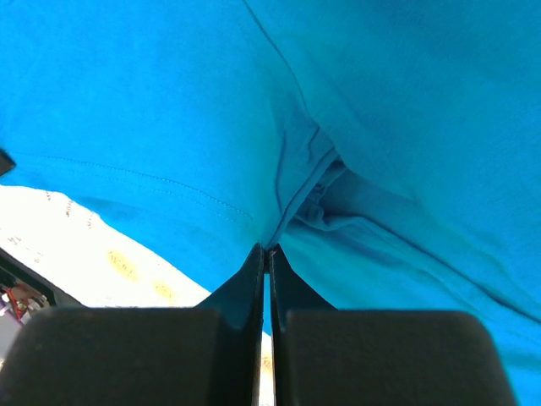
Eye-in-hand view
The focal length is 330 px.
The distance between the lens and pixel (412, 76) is 4 in.
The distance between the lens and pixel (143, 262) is 10 in.
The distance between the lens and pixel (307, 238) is 6 in.
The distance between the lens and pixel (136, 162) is 7 in.
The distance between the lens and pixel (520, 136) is 4 in.
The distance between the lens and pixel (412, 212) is 5 in.
